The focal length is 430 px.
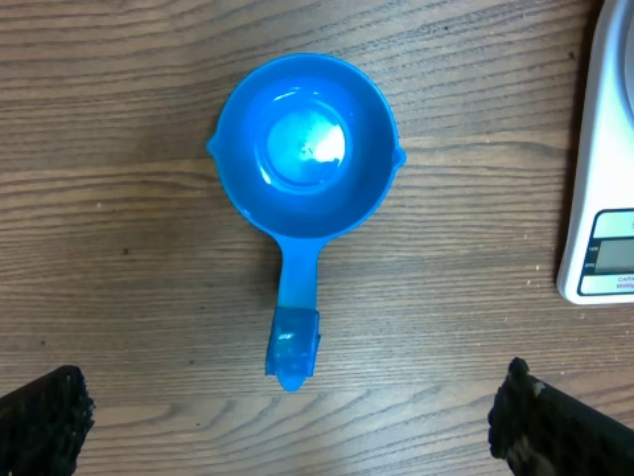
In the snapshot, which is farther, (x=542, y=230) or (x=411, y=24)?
(x=542, y=230)

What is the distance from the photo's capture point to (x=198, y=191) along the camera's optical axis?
0.25m

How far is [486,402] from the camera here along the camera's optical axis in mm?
300

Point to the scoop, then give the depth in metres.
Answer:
(304, 139), 0.245 metres

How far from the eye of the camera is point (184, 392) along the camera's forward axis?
28.5cm

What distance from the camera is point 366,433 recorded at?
0.988ft

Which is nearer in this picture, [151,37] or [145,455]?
[151,37]

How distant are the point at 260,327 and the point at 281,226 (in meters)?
0.09

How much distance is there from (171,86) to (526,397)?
0.23m

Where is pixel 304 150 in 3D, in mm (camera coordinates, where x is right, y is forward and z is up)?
(-7, 247, 50)

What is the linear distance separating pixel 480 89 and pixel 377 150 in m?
0.08

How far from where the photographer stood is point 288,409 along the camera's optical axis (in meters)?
0.29

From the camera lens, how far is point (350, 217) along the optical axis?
221 millimetres

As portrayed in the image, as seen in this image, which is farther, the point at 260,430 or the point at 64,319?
the point at 260,430

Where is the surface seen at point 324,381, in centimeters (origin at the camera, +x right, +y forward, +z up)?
(0.5, 28.8, -9.6)

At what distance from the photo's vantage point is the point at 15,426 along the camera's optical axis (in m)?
0.07

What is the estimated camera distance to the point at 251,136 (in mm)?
237

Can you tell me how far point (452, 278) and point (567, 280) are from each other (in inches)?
2.62
